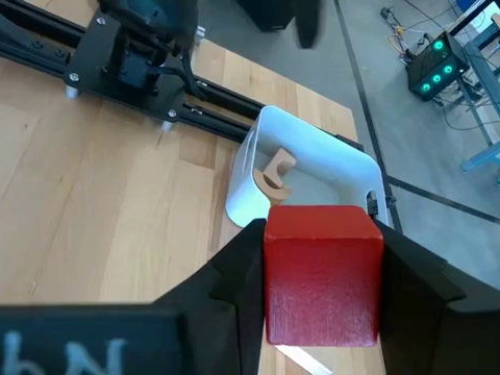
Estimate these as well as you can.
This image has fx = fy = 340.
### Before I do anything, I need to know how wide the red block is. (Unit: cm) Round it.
3cm

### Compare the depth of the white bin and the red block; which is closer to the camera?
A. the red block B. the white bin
A.

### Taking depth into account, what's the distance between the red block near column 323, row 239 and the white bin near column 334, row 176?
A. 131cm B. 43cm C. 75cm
B.

